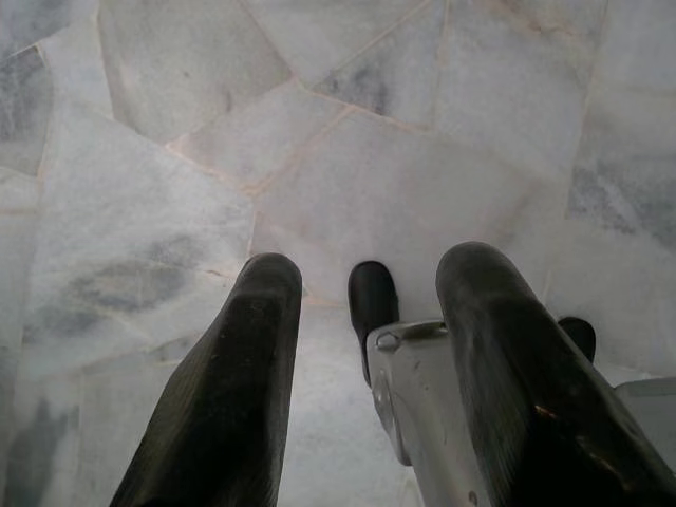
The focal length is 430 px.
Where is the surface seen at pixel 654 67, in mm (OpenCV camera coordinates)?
(488, -282, 664)

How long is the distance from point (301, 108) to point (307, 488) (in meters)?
0.588

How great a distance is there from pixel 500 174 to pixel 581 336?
27.5 cm

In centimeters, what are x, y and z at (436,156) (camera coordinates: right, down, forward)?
(14.9, -14.2, 65.9)

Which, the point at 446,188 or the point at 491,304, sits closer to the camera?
the point at 491,304

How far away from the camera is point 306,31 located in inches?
25.84

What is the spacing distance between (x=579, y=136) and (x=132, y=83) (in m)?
0.695

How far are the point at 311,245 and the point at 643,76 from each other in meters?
0.578

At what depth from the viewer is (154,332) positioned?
2.192 feet

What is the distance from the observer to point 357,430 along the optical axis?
2.178 ft

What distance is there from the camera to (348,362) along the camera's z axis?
0.663 metres

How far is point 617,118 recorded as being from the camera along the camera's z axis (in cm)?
66.4

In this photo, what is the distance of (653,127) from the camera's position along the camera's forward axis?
66.5 centimetres

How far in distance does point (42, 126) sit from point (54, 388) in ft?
1.336

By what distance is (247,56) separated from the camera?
0.659m

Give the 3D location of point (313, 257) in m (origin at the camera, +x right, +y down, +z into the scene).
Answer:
(-0.041, 0.011, 0.662)

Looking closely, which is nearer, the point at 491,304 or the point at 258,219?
the point at 491,304

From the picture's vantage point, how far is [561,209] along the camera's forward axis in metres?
0.664

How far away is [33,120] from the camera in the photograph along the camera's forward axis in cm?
66.3

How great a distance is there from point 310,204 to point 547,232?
0.370 m

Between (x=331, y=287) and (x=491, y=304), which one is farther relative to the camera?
(x=331, y=287)
